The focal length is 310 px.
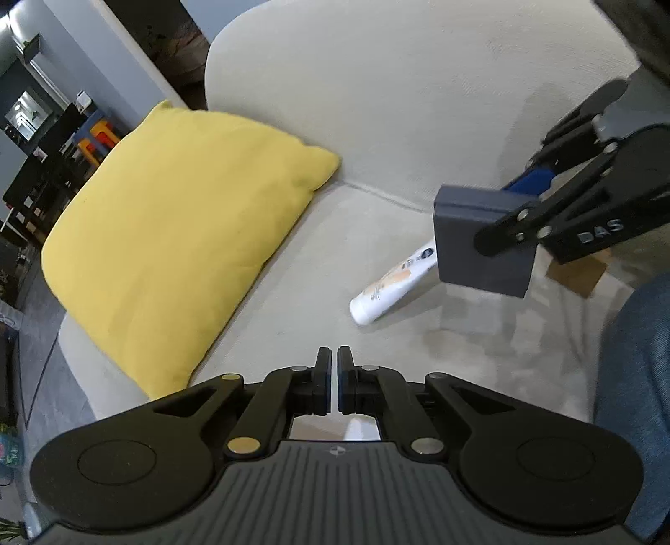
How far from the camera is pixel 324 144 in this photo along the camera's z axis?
1.396 ft

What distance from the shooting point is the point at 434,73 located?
9.82 inches

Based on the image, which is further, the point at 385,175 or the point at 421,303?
the point at 385,175

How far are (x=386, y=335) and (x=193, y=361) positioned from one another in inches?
10.11

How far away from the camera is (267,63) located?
1.243ft

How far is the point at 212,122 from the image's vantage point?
422 millimetres

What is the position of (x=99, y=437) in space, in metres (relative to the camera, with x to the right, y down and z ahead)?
(-0.056, 0.037, 0.050)

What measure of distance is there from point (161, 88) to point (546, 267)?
6.339ft

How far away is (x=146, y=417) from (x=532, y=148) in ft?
1.112

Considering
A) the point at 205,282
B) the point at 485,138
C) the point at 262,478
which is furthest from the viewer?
the point at 205,282

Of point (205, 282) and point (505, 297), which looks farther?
point (205, 282)

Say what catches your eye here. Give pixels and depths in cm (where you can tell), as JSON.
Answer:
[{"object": "blue cloth", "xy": [636, 377]}, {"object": "yellow cushion", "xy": [176, 243], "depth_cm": 36.2}, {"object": "white bottle", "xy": [391, 289], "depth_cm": 29.5}]

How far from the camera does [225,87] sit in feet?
1.554

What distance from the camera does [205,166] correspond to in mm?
386

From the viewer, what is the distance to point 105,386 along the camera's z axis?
0.423 meters

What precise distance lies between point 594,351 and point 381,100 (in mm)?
361

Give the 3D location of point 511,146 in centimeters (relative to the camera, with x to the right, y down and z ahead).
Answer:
(17.7, -13.3, 25.2)

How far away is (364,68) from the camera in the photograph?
29.6 cm
